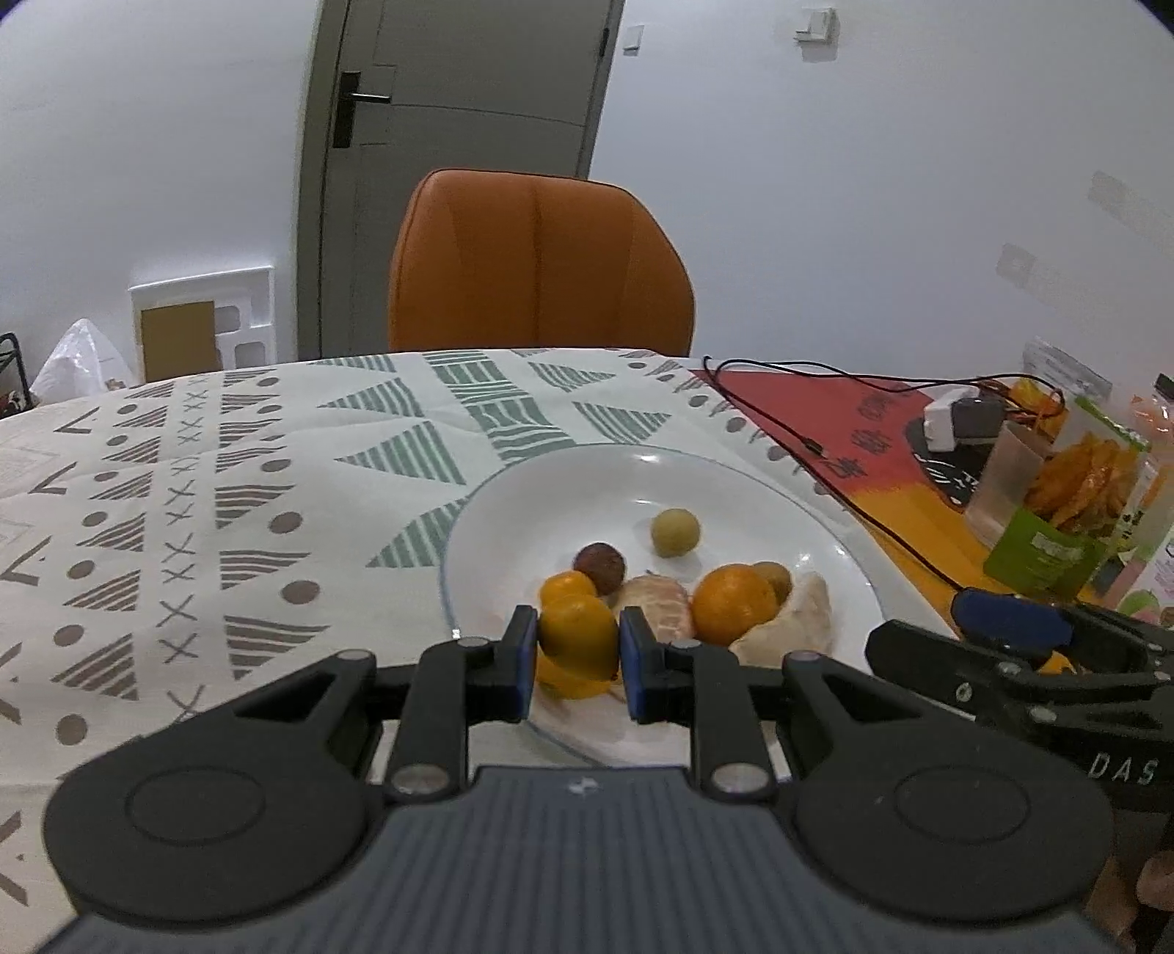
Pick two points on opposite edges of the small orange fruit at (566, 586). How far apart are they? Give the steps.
Actual size ≈ 2.3 cm
Opposite edges: (538, 592), (592, 581)
Size in the image = √((592 − 538)² + (592 − 581)²) = 55 px
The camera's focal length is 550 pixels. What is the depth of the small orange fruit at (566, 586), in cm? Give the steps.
Depth = focal length × actual size / size in the image = 550 × 2.3 / 55 = 23.0 cm
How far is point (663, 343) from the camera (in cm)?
81.0
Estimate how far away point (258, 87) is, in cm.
96.0
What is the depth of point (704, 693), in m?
0.083
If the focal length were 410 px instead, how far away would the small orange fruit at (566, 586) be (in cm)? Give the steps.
Depth = focal length × actual size / size in the image = 410 × 2.3 / 55 = 17.1 cm
